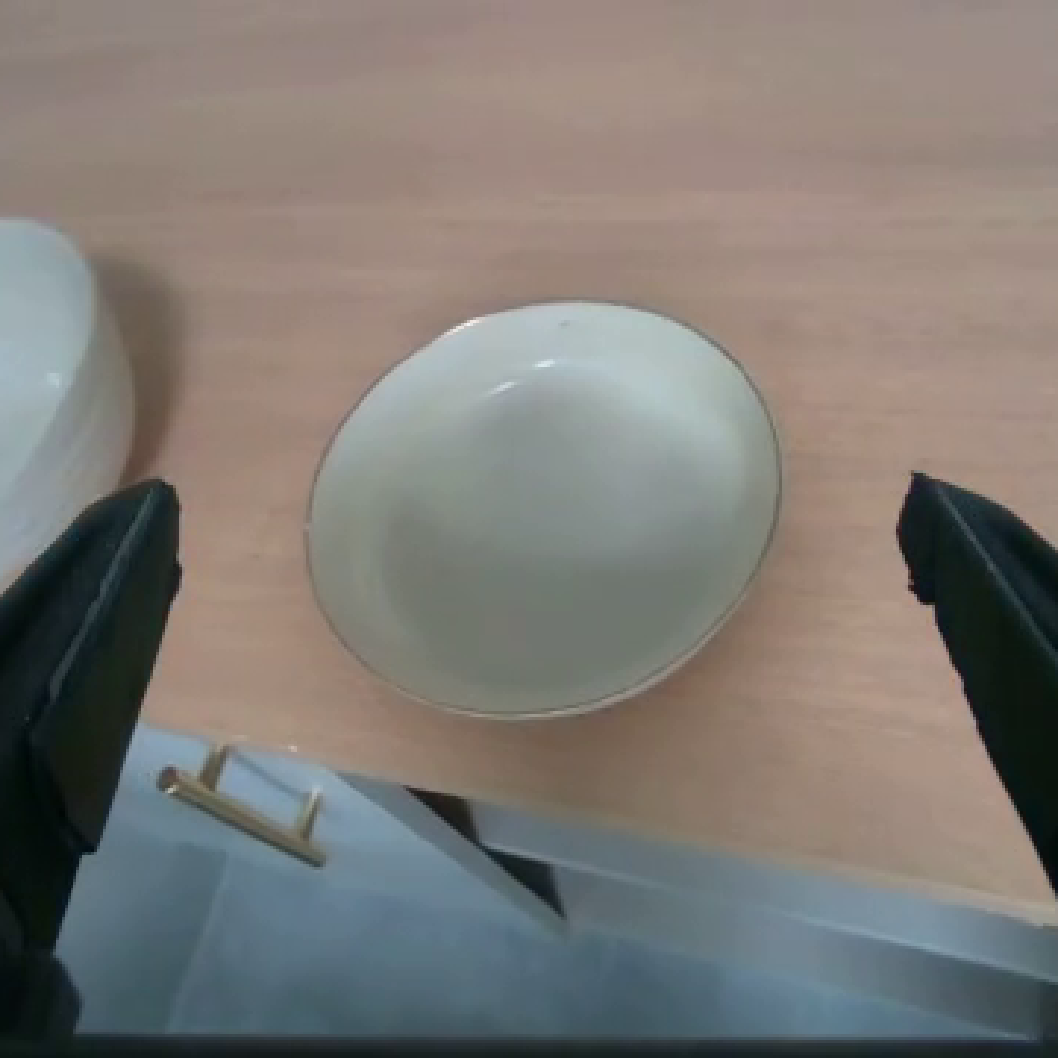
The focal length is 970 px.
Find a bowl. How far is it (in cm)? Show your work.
Location: (548, 489)
Edge pixels: (310, 509), (777, 509)
Span in pixels = 777 − 310 = 467 px
True span ≈ 13.5 cm
Distance = focal length × true span / span in pixels = 970 × 13.5 / 467 = 28.0 cm
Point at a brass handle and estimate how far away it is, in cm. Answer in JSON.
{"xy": [248, 818], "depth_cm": 39.4}
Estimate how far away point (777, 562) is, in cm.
26.2
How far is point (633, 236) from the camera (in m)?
0.344
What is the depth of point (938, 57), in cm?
35.5
